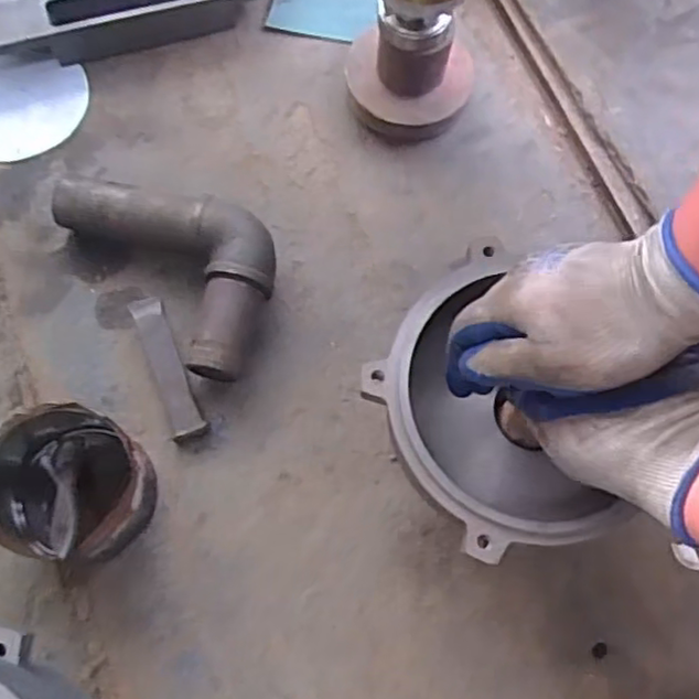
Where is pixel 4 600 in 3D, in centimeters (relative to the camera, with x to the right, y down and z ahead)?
(-25.8, 18.8, 54.7)

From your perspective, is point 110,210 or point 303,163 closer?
point 110,210

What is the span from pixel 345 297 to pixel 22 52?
377mm

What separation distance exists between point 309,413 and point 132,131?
0.311 m

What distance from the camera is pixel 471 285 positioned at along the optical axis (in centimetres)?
50.7

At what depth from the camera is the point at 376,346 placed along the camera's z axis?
607 mm

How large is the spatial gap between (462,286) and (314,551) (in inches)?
8.94

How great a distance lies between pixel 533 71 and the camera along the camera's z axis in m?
0.706

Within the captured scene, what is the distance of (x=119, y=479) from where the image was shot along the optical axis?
56.7cm

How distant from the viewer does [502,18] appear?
2.355 ft

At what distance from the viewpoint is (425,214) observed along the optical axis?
25.91 inches

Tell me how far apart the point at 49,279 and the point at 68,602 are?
10.36 inches

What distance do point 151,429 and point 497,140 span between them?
0.406 meters

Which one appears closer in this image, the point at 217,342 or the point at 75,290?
the point at 217,342

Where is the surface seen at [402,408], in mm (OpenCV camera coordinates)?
(35, 39, 480)

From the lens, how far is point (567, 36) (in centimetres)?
70.3

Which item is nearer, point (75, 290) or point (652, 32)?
point (75, 290)

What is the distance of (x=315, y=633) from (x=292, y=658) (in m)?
0.024

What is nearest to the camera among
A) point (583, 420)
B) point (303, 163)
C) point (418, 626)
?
point (583, 420)

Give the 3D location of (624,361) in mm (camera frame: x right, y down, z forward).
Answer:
(139, 6, 370)

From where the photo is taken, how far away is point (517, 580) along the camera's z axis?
54.7 centimetres

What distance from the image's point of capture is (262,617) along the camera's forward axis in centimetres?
53.7

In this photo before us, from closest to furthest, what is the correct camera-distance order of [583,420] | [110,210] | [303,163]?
[583,420] → [110,210] → [303,163]
